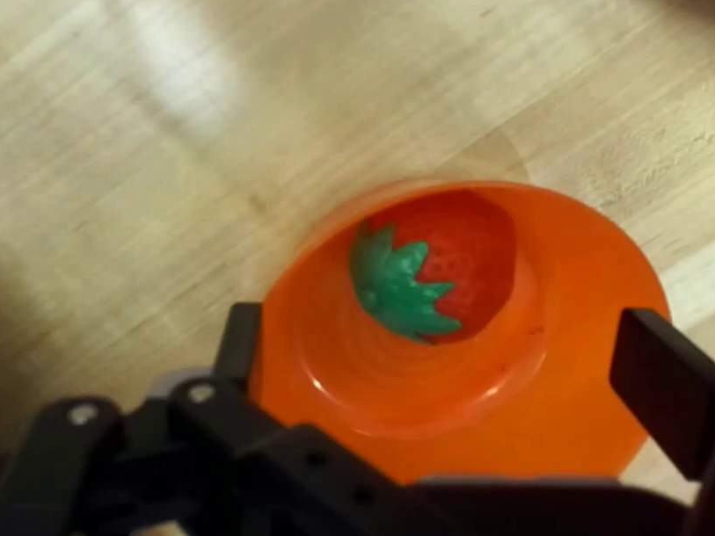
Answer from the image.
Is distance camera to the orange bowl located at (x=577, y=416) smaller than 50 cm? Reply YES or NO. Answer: YES.
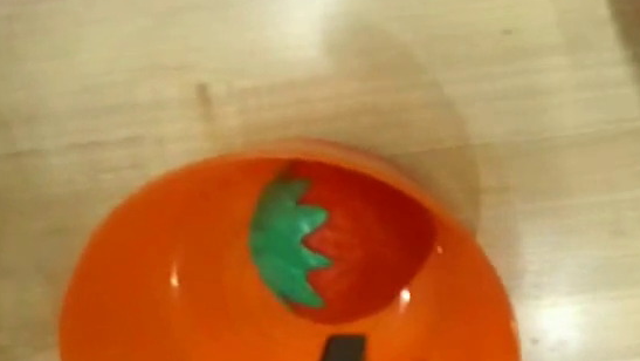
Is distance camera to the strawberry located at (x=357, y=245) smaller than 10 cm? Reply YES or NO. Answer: NO.
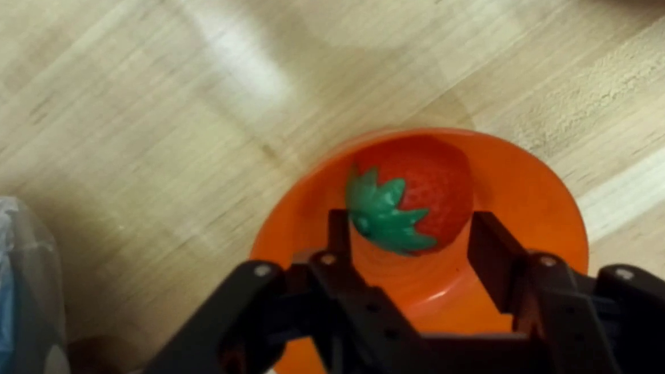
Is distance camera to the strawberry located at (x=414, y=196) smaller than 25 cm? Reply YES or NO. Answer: YES.
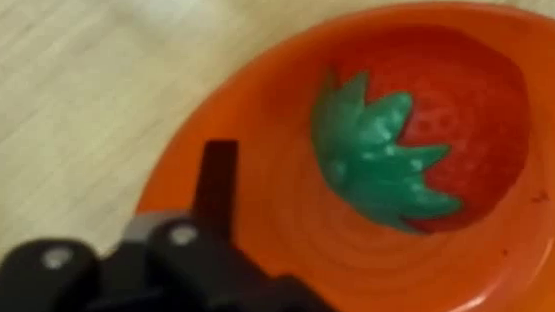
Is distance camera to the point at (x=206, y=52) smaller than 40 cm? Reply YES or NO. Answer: YES.
